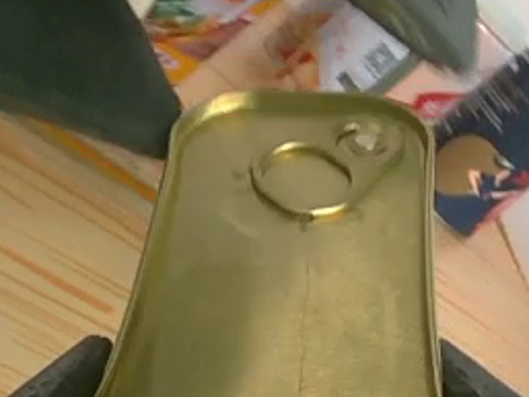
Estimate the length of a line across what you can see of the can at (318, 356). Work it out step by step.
True size ≈ 5.1 cm
Endpoints: (112, 356), (437, 356)
Size in the image = 437 − 112 = 325 px
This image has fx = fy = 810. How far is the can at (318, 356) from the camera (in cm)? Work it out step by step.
Distance = focal length × true size / size in the image = 810 × 5.1 / 325 = 12.7 cm
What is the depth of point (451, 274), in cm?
47.0
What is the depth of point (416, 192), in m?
0.153
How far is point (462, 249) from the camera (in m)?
0.511
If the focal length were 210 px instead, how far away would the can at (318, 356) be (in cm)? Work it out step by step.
Distance = focal length × true size / size in the image = 210 × 5.1 / 325 = 3.3 cm
